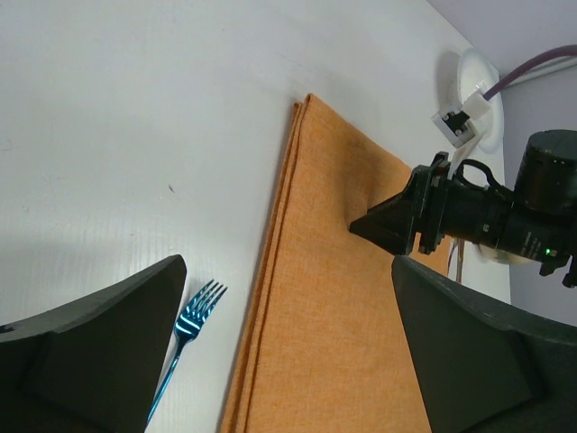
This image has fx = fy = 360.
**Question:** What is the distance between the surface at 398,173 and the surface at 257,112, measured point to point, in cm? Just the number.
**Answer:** 24.9

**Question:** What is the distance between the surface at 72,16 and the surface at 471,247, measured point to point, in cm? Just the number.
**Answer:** 69.1

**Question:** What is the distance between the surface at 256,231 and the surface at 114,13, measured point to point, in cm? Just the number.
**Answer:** 22.0

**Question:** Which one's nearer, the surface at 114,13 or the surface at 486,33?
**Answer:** surface at 114,13

